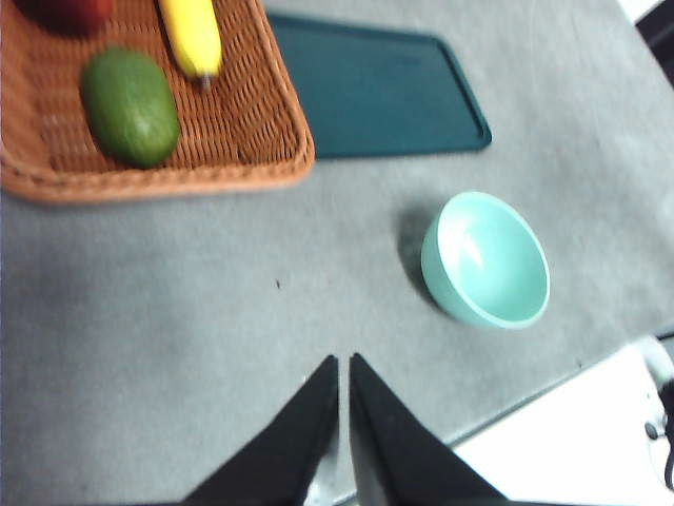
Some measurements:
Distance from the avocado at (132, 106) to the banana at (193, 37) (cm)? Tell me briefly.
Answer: ~9.5 cm
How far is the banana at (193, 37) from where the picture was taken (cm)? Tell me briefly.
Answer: Close to 35.1 cm.
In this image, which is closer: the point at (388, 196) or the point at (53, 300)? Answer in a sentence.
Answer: I'd say the point at (53, 300).
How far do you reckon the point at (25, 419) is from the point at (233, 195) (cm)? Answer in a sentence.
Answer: My estimate is 19.3 cm.
